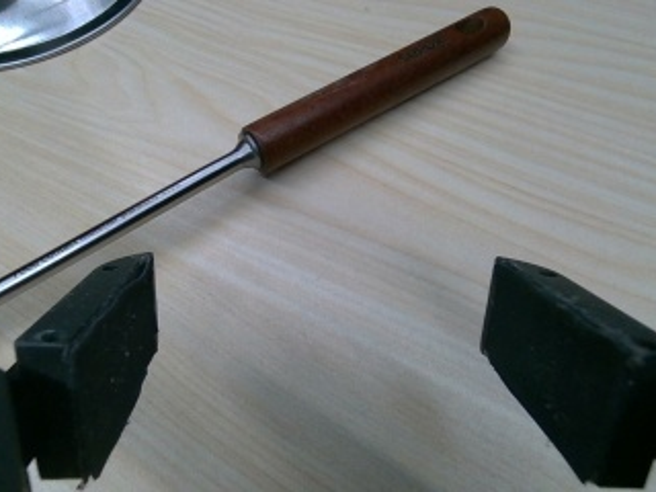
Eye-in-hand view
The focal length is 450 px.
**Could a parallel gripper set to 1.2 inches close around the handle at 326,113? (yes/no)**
yes

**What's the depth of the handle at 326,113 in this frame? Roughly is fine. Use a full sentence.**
In this image, the depth of the handle at 326,113 is roughly 6 inches.

